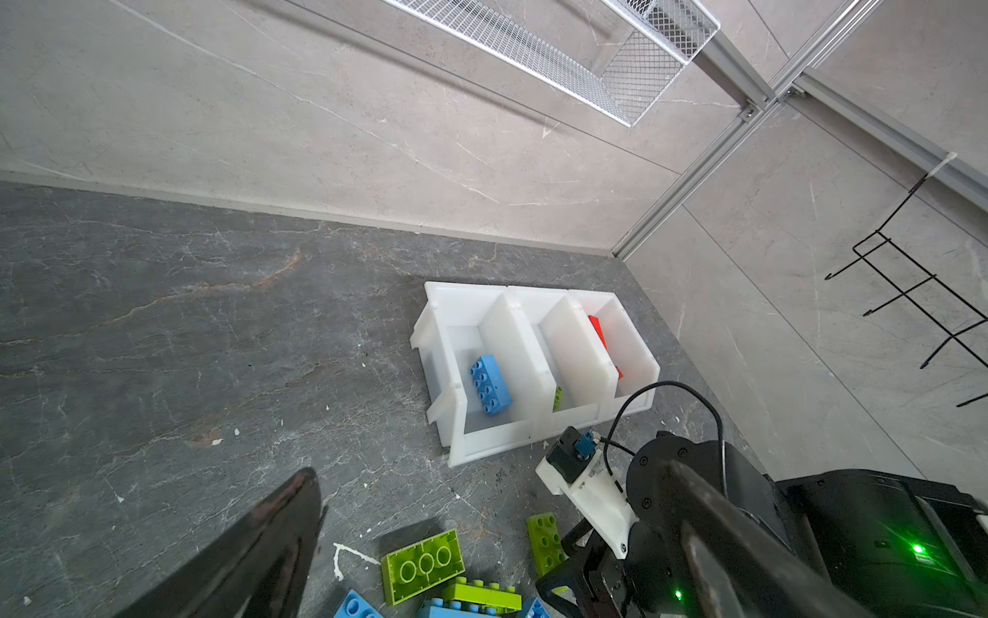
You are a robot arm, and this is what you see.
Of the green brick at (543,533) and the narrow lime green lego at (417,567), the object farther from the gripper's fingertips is the green brick.
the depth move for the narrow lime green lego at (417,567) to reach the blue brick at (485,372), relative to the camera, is farther
